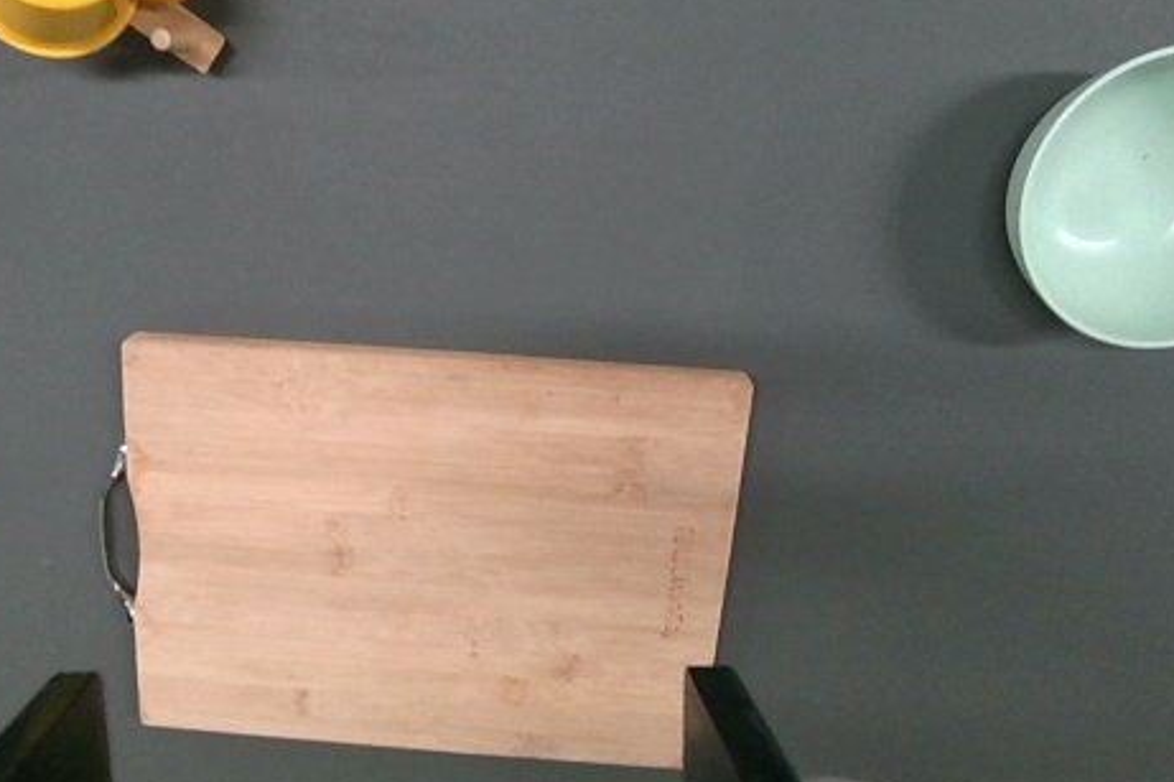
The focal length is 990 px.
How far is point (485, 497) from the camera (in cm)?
52.9
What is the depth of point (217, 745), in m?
0.596
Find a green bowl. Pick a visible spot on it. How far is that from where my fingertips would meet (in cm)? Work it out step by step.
Where the fingertips would meet: at (399, 733), depth ≈ 16.4 cm
Green bowl: at (1142, 182), depth ≈ 47.5 cm
Ahead = object depth − fingertip depth = 47.5 − 16.4 = 31.1 cm
Right of the fingertips ≈ 34.1 cm
Down from the fingertips ≈ -14.8 cm
Straight-line distance = √(ahead² + right² + down²) = √(31.1² + 34.1² + (-14.8)²) = 48.5 cm
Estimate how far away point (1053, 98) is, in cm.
47.2
